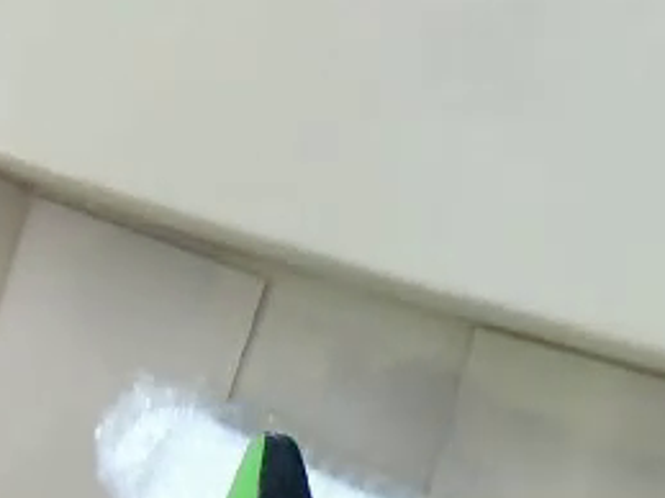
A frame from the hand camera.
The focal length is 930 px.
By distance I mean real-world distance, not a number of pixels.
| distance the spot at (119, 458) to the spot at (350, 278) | 10.7 cm |
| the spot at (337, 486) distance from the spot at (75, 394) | 15.9 cm |
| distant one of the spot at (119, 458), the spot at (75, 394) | the spot at (75, 394) |
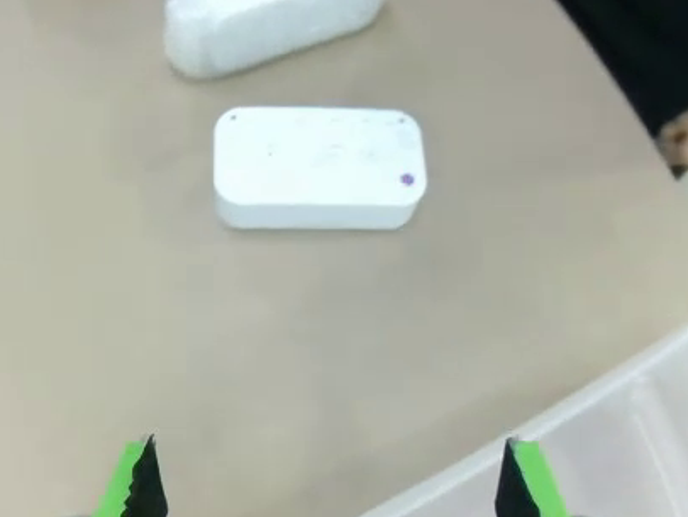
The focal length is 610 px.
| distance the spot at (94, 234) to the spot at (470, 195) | 27.1 cm |
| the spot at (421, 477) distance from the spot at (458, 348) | 9.0 cm |
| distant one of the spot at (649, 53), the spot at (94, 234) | the spot at (649, 53) |
